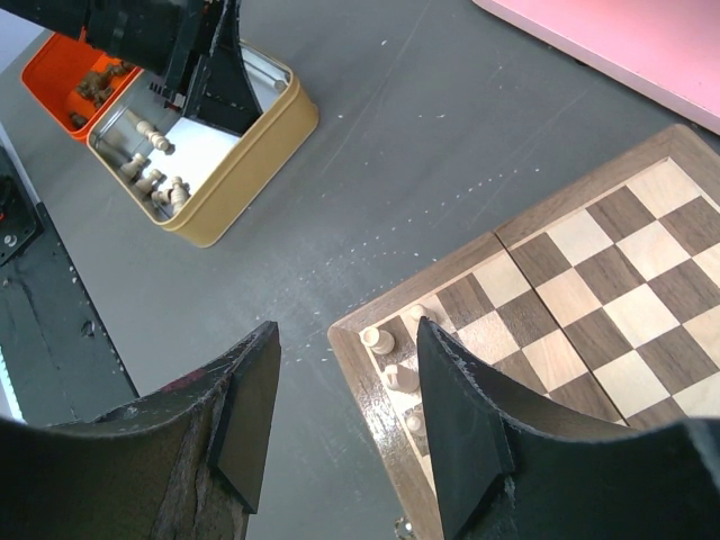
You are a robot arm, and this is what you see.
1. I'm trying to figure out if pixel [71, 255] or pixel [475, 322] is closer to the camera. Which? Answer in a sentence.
Pixel [475, 322] is nearer the lens.
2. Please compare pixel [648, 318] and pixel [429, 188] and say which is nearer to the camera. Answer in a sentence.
Pixel [648, 318] is the nearer one.
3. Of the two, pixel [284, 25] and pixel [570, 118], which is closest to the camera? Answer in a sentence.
Pixel [570, 118] sits closer.
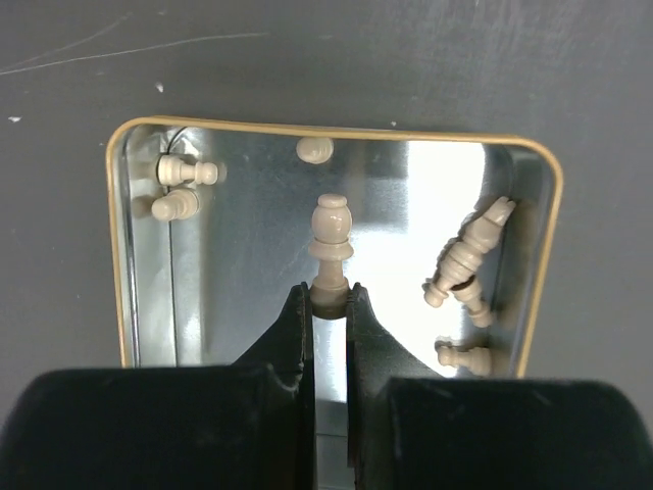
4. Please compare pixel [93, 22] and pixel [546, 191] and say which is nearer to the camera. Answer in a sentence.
Pixel [546, 191] is the nearer one.
